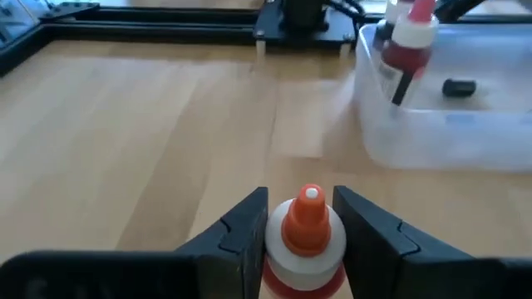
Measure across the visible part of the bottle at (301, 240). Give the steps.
Physical span ≈ 2.5 cm
Edges: (264, 240), (345, 242)
Span in the image = sqrt((345 - 264)^2 + (242 - 240)^2) = 81 px
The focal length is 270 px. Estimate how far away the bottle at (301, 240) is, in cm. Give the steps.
Distance = focal length * physical span / span in the image = 270 * 2.5 / 81 = 8.3 cm
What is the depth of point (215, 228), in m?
0.07
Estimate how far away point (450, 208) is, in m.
0.20
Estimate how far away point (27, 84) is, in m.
0.32
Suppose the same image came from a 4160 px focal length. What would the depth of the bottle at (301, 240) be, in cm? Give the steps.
Distance = focal length * physical span / span in the image = 4160 * 2.5 / 81 = 128.4 cm
